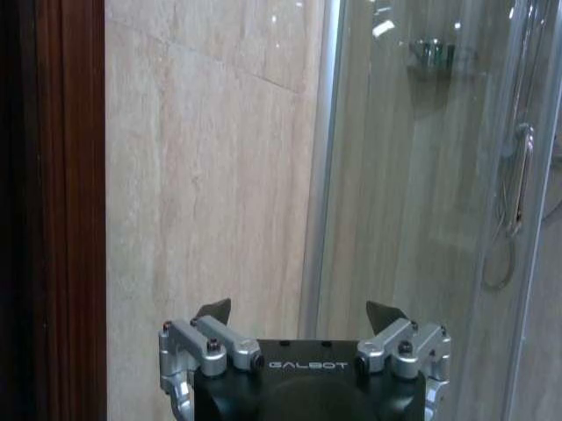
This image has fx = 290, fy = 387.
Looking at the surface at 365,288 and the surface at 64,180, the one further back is the surface at 365,288.
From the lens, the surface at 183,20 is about 45.5 centimeters away.
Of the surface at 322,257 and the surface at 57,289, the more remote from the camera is the surface at 322,257.
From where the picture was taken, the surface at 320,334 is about 78.8 centimeters away.
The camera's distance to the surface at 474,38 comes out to 56.0 centimeters.
